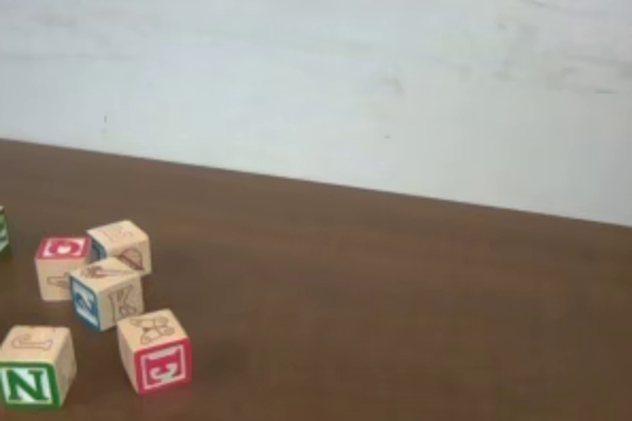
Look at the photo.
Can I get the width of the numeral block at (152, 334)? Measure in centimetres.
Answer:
3.6 cm.
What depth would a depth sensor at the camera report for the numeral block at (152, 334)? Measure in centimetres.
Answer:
36.4 cm.
